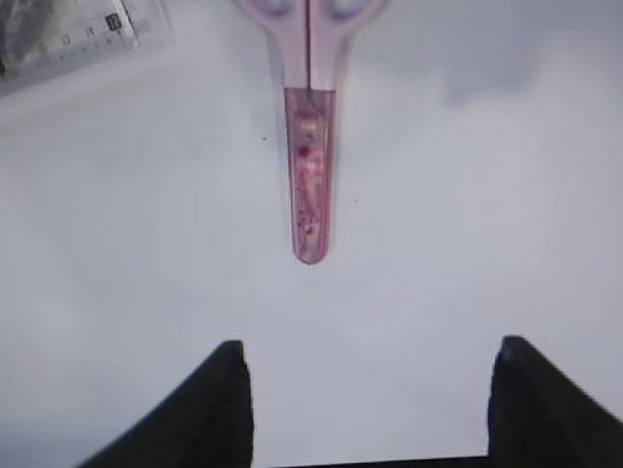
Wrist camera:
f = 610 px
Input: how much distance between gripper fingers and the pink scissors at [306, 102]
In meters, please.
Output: 0.123 meters.
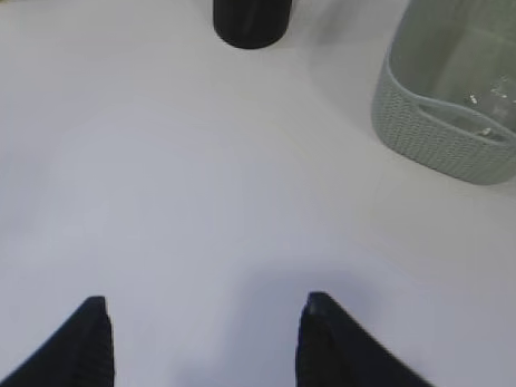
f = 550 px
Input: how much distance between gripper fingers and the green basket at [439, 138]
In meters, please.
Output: 0.374 meters.
